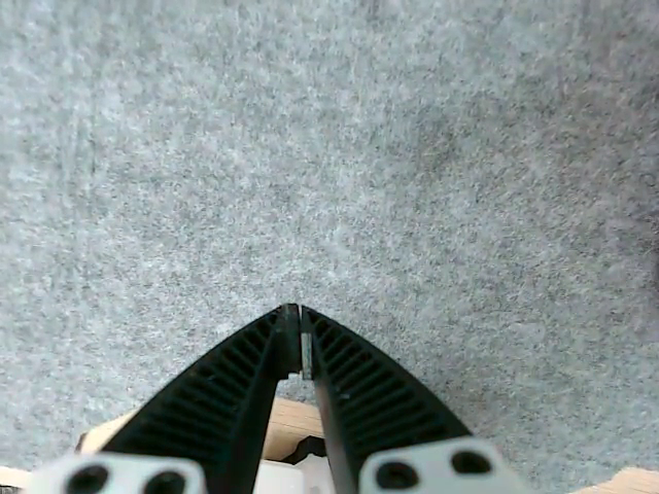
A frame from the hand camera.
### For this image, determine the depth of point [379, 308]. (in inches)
The depth is 7.8 inches.

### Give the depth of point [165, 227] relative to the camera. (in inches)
7.2 inches.

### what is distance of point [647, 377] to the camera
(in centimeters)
The camera is 21.2 centimeters from point [647, 377].

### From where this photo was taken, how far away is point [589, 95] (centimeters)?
About 15.8 centimeters.

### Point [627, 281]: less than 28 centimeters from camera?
yep

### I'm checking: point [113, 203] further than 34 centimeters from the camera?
nope

